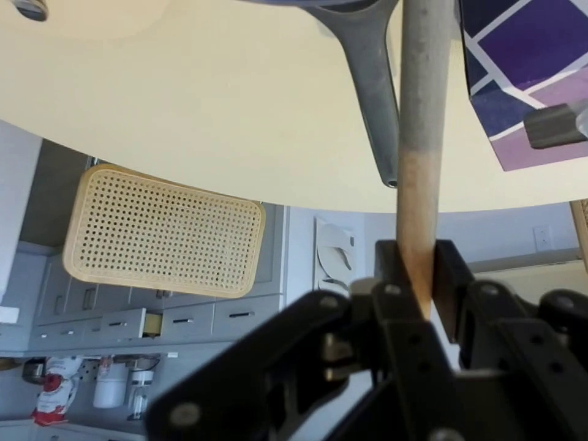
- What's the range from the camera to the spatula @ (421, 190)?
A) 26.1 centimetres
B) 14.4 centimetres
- B)
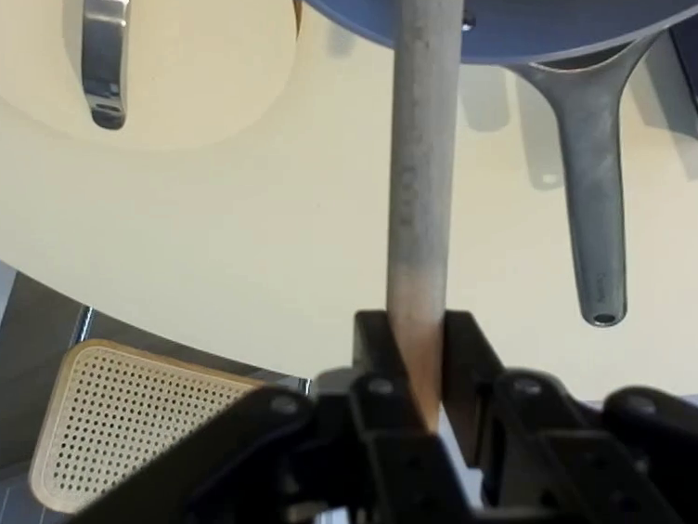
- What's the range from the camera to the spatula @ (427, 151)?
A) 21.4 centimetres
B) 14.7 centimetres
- B)
